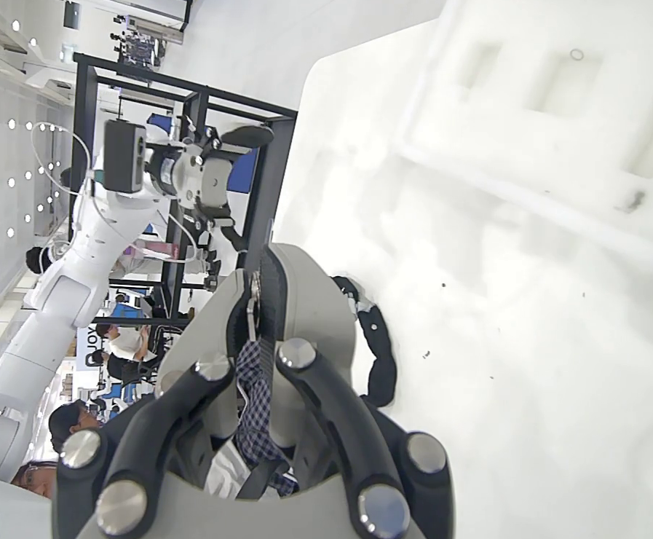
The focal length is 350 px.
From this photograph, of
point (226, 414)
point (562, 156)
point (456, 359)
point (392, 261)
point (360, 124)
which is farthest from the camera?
point (360, 124)

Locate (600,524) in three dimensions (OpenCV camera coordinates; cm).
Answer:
(21.4, 19.8, 28.0)

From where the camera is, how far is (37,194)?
5336 mm

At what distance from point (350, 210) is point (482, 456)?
374 mm

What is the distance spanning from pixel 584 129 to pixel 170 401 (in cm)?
34.6

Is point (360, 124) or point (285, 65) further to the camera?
point (285, 65)

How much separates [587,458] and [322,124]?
1.986 feet

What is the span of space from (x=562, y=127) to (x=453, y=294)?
0.188 m

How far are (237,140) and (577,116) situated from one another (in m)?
0.297

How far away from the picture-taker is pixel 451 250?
421 mm

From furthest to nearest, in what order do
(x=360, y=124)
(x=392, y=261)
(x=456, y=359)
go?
1. (x=360, y=124)
2. (x=392, y=261)
3. (x=456, y=359)

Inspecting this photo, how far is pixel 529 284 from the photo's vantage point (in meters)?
0.348

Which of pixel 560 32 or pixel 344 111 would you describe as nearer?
pixel 560 32

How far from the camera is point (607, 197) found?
27.3 centimetres

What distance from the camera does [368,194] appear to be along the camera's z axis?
1.790ft

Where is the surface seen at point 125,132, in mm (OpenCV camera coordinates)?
(-186, -128, 294)

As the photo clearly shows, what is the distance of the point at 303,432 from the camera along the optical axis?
0.087 meters

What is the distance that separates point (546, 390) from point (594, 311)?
0.262ft

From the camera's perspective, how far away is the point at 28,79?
491.4 centimetres

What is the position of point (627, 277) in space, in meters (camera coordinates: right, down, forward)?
(0.227, 0.006, 0.287)

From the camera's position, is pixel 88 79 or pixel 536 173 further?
pixel 88 79

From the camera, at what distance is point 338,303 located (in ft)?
0.332

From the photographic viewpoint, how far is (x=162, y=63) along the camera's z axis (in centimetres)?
530.9
